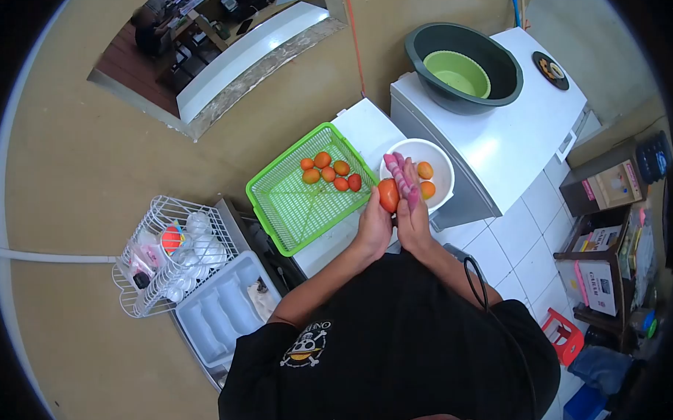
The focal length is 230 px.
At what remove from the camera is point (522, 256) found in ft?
3.85

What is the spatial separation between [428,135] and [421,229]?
498 millimetres

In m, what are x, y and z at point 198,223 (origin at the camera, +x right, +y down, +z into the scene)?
(-0.460, 0.042, 0.654)

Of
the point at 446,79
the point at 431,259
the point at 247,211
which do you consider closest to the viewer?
the point at 431,259

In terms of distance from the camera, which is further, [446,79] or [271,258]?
[271,258]

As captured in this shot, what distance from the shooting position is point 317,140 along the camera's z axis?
2.268 ft

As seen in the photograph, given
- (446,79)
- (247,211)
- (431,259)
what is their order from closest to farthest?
(431,259) → (446,79) → (247,211)

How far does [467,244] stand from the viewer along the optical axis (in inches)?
49.97

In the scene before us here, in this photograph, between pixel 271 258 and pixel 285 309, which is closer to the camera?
pixel 285 309

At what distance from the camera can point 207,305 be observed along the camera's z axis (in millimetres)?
675

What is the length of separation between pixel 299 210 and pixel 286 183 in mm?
103

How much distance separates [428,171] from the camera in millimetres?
617

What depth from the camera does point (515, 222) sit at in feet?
3.98

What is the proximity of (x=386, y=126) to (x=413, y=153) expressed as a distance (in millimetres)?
140

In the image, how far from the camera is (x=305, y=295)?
0.39 metres

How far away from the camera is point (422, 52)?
57.7 centimetres

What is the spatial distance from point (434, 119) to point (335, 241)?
516mm

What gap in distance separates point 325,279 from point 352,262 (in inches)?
2.29

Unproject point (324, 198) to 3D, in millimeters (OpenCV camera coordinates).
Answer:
(-38, -35, 705)

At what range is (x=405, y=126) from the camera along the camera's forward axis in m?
0.82

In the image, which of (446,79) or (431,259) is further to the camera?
(446,79)

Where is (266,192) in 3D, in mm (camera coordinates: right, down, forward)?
(-235, -58, 732)

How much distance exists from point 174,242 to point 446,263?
65.0cm
